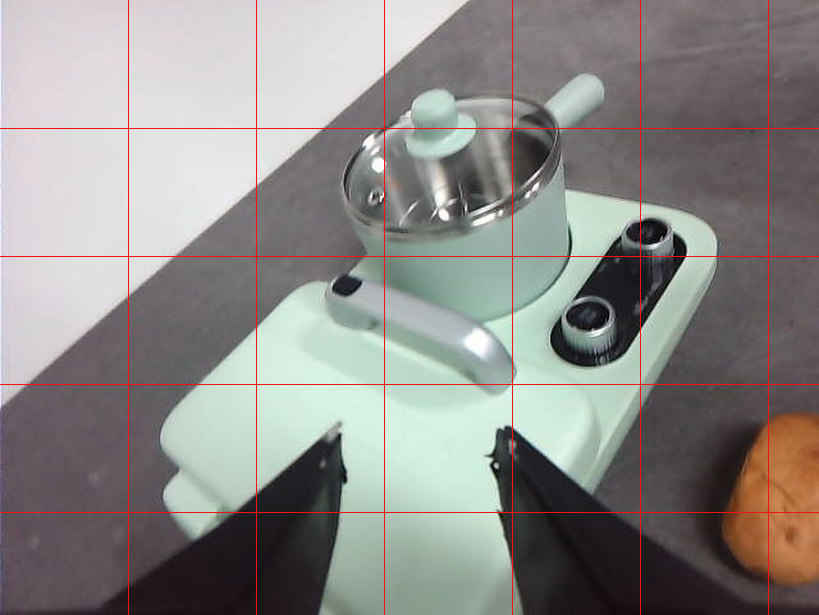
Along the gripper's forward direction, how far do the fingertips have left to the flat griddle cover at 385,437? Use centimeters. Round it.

roughly 17 cm

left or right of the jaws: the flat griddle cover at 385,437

left

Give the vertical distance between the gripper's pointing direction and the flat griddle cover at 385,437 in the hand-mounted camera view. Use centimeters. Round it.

down: 12 cm

